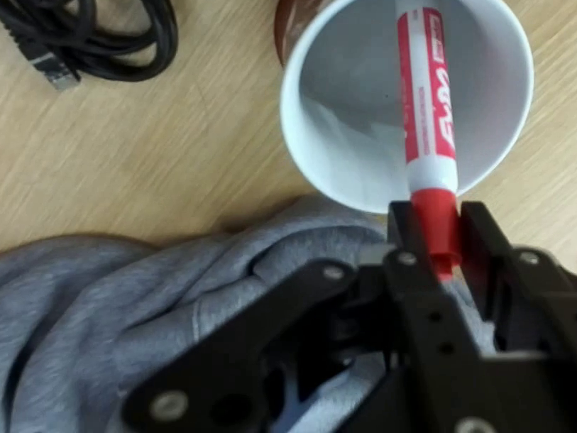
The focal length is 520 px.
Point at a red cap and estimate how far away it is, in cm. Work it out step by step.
Position in the image: (436, 220)
Opposite edges: (430, 188), (455, 266)
Apparent size = √((455 - 430)² + (266 - 188)²) = 82 px
Real size ≈ 2.6 cm
Depth = focal length · real size / apparent size = 520 · 2.6 / 82 = 16.5 cm
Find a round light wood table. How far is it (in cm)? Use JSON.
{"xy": [203, 134], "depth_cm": 27.9}
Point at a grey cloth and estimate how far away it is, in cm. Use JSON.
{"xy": [59, 333], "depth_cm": 27.0}
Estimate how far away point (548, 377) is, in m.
0.090
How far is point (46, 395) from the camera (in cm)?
27.0
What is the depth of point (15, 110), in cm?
25.8
